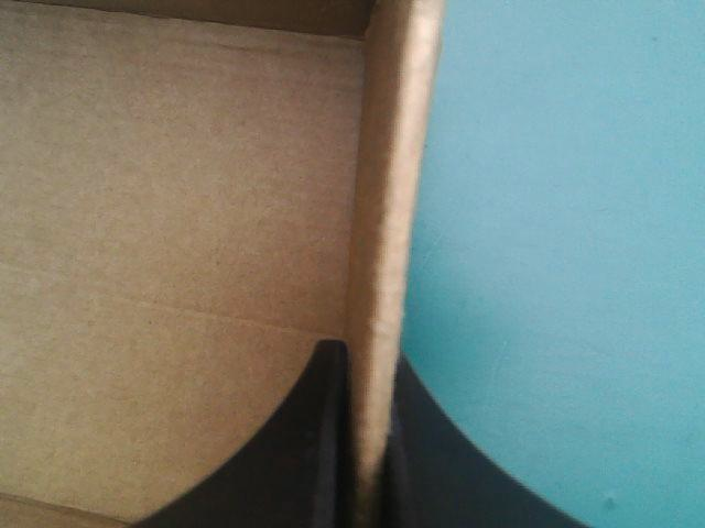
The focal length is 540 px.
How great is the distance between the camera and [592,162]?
0.672 ft

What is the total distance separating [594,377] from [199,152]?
0.161m

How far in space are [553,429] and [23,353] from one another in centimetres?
19.0

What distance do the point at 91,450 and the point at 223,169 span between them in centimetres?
10.8

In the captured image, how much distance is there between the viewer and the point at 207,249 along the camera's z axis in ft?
0.583

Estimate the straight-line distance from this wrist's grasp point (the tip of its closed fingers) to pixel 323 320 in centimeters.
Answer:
5.6

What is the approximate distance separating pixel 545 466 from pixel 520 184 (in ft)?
0.345

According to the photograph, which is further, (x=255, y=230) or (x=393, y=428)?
(x=255, y=230)

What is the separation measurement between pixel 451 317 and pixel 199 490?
0.496 feet

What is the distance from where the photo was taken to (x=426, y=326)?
0.679 ft

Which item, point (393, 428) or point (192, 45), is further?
point (192, 45)

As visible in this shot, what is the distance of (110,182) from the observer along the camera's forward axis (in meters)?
0.177

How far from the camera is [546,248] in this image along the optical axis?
0.205 meters

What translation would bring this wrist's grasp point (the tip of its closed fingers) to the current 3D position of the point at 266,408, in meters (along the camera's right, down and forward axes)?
(-0.030, 0.025, 0.059)

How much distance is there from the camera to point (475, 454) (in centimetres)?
7.7

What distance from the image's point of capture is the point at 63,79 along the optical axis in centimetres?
17.4

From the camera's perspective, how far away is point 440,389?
8.11 inches

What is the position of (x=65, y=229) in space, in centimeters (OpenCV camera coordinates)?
(-9.4, -0.3, 18.1)

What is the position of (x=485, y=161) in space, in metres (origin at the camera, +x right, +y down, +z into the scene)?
(0.051, -0.030, 0.208)

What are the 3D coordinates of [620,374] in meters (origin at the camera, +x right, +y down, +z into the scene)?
(0.099, 0.050, 0.201)

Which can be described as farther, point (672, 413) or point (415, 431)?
point (672, 413)

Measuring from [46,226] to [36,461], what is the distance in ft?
0.274

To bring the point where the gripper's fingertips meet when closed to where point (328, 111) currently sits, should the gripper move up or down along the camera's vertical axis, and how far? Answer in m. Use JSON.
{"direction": "up", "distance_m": 0.072}

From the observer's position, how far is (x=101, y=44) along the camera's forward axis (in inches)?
6.74

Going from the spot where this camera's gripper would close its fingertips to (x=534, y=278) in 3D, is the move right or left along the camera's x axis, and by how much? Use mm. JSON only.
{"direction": "right", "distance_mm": 67}
